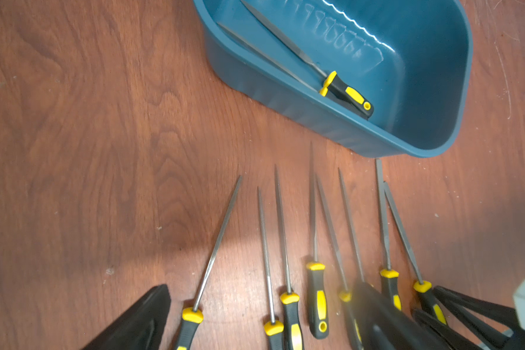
Depth-wise, along the approach, the blue storage box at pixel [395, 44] lies in front of the fingers by 21.6 cm.
From the hand's current position, the blue storage box is to the right.
To be aimed dead at the blue storage box, I should move in my camera view up.
